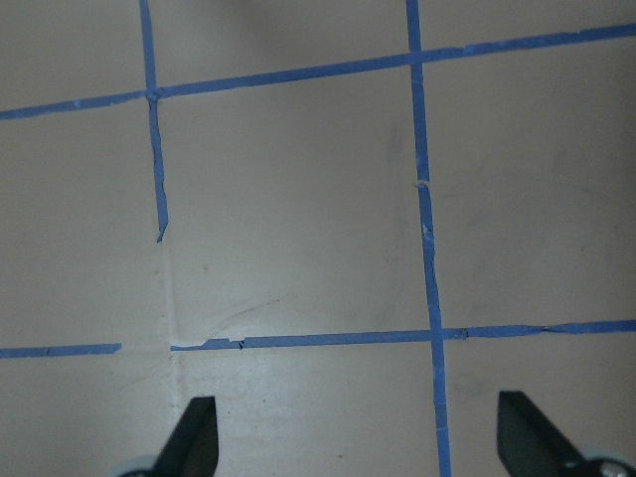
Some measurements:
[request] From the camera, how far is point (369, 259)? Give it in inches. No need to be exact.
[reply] 16 inches.
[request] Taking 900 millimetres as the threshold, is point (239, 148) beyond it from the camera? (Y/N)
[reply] N.
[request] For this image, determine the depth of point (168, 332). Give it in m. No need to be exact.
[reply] 0.45 metres.
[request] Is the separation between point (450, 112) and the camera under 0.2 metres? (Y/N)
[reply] N.
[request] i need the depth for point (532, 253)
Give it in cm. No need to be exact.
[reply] 39 centimetres.
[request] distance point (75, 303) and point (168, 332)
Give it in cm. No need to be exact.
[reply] 10 centimetres.
